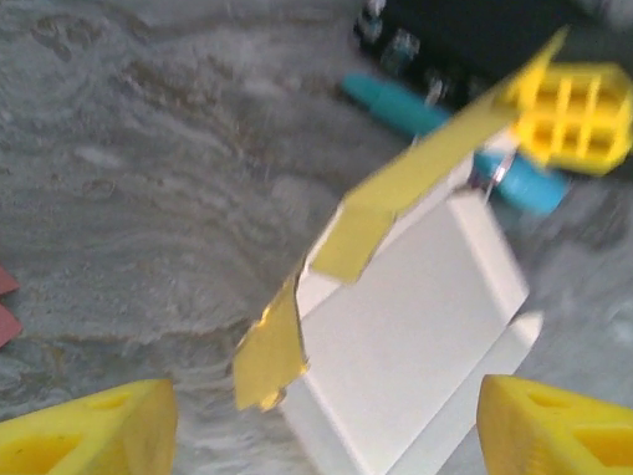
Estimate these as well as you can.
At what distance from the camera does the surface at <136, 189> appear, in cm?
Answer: 36.9 centimetres
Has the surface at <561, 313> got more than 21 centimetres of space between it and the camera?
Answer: yes
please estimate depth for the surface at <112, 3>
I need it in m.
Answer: 0.420 metres
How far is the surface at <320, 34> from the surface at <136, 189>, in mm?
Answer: 250 millimetres
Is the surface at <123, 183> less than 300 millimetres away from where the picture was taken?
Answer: no
